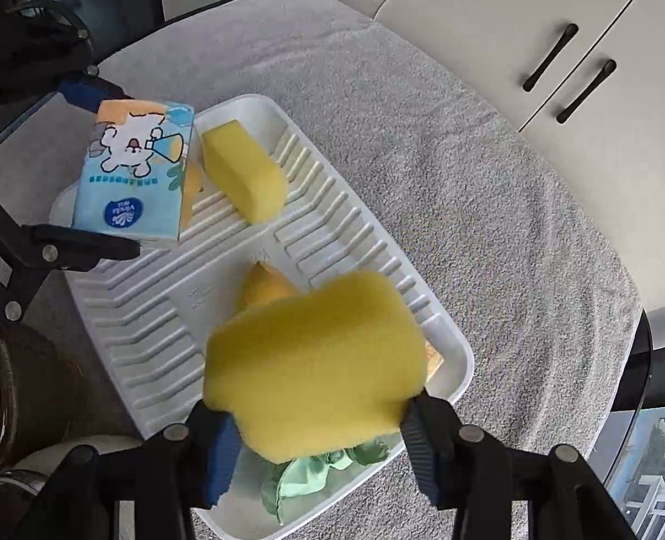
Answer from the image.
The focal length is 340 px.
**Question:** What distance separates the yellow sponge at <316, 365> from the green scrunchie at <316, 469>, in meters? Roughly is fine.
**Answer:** 0.10 meters

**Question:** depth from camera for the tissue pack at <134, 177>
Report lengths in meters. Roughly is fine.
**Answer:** 0.13 meters

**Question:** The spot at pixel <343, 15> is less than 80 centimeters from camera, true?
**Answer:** yes

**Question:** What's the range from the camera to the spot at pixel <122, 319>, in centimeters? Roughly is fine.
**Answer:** 20 centimeters

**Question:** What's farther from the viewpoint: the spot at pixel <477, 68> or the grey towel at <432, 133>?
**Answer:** the spot at pixel <477, 68>

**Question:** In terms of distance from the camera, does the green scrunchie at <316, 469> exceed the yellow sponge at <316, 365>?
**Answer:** yes

